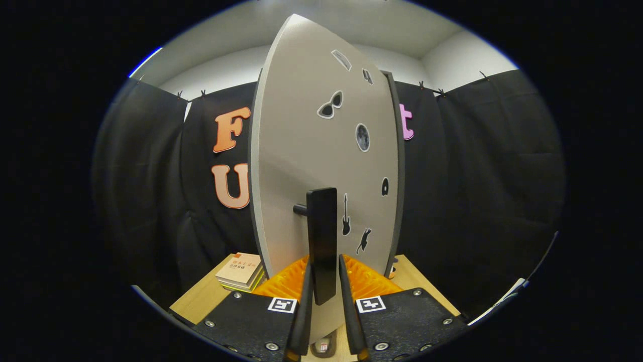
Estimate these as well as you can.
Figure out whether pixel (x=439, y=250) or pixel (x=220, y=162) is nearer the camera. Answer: pixel (x=220, y=162)
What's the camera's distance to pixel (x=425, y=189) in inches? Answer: about 35.7 in
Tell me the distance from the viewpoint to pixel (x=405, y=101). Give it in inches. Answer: about 34.7 in
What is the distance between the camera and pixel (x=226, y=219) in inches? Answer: about 32.3 in
